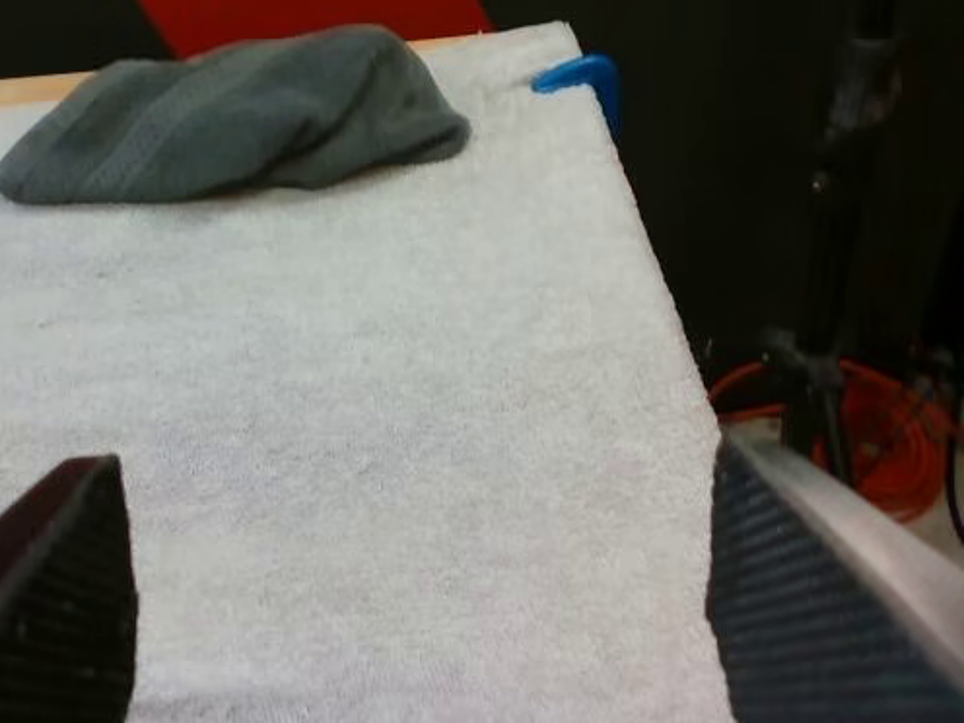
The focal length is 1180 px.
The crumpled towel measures 3.4in across.
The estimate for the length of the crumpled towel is 10.5in.
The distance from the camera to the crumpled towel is 26.6in.
